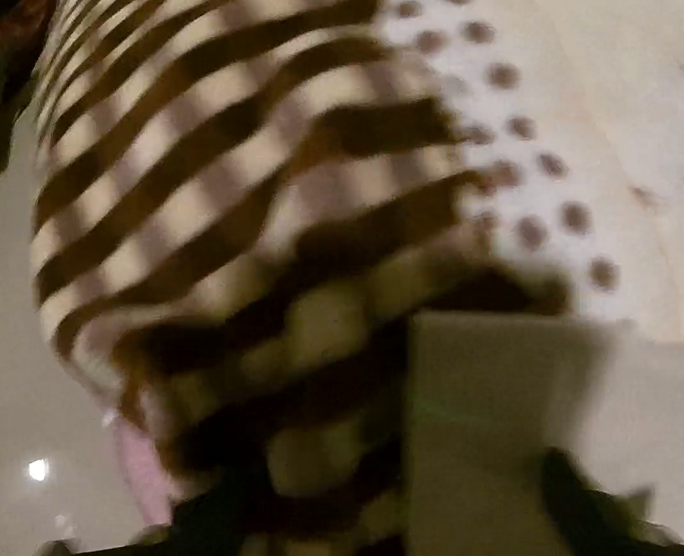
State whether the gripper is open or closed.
Open
How far away does point (548,471) sit from the point where this was shot, in m?
Roughly 0.079 m.
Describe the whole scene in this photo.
A rumpled fabric item with dark brown and cream stripes fills much of the blurry, dim view, next to a white area with dark dots and a plain pale surface. A flat greyish rectangular object sits in front at the lower right, near the dark gripper parts along the bottom edge. A glossy pale surface with a bright reflection and a bit of pink show at the left.
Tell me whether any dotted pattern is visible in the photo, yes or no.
Yes
